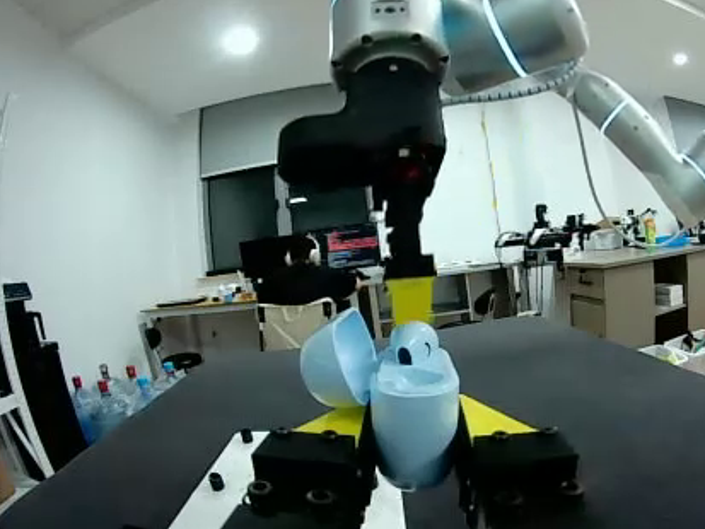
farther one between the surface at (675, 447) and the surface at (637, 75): The surface at (637, 75)
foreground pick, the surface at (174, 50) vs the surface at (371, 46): The surface at (371, 46)
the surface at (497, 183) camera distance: 8.4 ft
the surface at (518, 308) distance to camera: 7.7 ft
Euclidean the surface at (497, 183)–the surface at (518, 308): 3.2 ft
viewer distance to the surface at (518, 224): 8.3 ft
